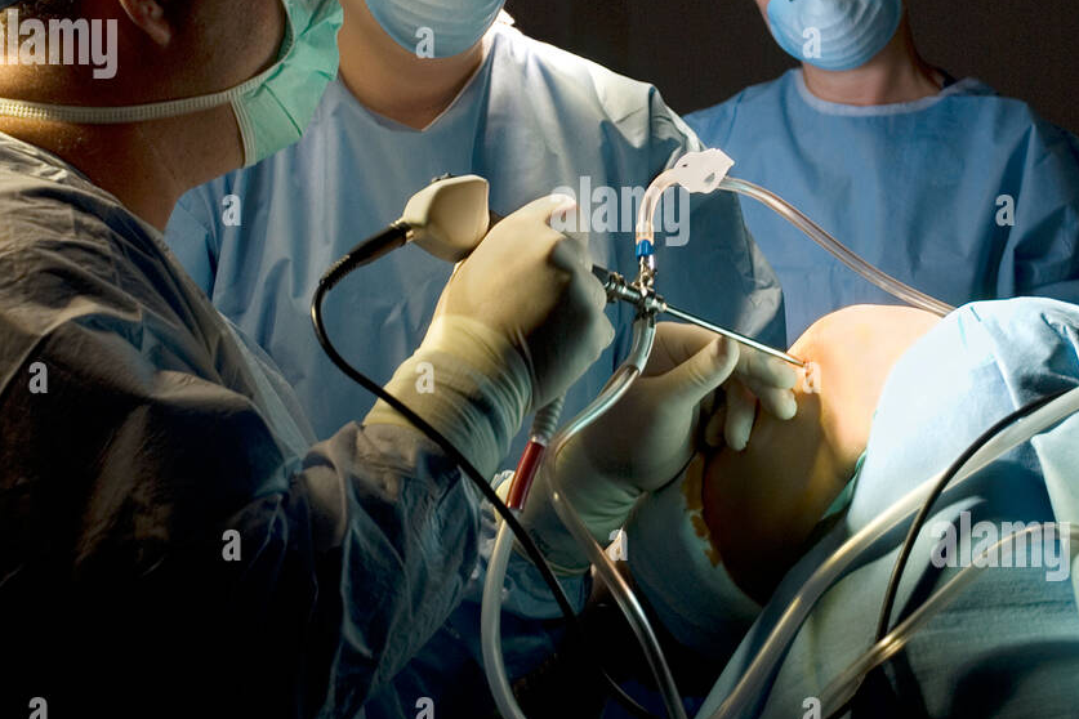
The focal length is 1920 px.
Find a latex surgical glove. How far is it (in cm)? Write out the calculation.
Pixel: (504, 336)
Opposite edges: (441, 433), (571, 202)
Size in the image = sqrt((571 - 441)^2 + (433 - 202)^2) = 265 px
Physical size: about 14.3 cm
Depth = focal length * physical size / size in the image = 1920 * 14.3 / 265 = 103.6 cm
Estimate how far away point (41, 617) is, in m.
0.913
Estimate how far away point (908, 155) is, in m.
1.668
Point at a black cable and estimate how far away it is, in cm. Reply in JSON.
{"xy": [513, 526], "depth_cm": 98.7}
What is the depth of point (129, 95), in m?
1.068
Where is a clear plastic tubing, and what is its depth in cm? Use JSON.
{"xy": [870, 545], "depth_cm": 106.8}
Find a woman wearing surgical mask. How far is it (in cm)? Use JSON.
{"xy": [436, 108], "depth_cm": 150.9}
